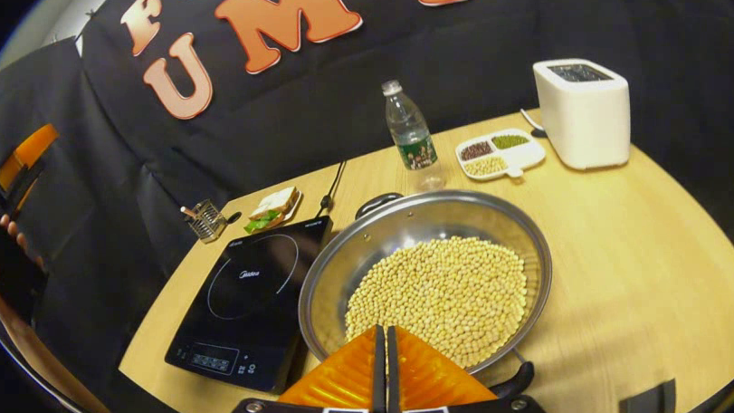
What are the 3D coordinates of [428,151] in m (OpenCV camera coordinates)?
(0.096, -0.098, 0.442)

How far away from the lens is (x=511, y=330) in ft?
0.673

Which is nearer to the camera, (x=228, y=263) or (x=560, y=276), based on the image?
(x=560, y=276)

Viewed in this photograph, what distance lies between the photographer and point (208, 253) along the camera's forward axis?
63.5 cm

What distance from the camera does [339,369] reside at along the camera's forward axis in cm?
9.8

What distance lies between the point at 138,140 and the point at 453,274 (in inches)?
48.61

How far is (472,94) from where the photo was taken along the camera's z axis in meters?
0.669

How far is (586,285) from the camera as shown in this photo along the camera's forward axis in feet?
0.727

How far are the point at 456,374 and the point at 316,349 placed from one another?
0.580 feet

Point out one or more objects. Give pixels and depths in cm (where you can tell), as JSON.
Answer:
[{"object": "bench", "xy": [644, 254]}, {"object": "toaster", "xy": [583, 111], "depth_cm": 29.6}, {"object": "bottle", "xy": [408, 130], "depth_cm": 42.2}, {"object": "divided dish", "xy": [500, 153], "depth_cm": 48.4}, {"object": "cooktop", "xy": [250, 299], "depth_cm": 34.2}]

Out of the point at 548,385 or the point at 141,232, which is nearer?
the point at 548,385

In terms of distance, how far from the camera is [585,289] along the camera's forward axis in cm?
21.9

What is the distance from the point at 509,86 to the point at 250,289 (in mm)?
767

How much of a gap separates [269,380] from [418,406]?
22.1 centimetres

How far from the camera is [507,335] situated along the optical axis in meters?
0.204

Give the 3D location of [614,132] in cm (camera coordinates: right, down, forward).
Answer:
(34.8, -12.0, 28.8)

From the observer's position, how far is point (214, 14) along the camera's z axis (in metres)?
0.562

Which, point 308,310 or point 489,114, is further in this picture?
point 489,114
